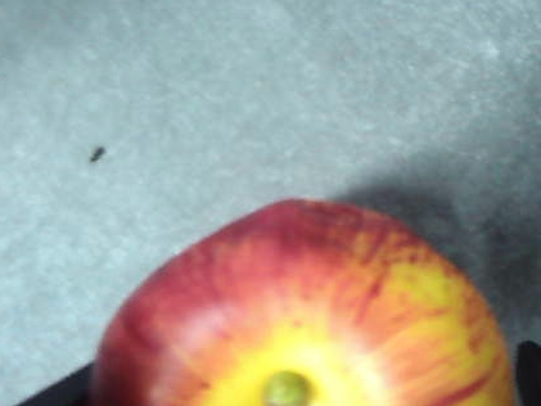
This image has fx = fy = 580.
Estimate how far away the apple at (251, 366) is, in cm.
8.9
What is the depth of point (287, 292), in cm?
8.1
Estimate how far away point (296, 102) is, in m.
0.14
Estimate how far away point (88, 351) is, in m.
0.15
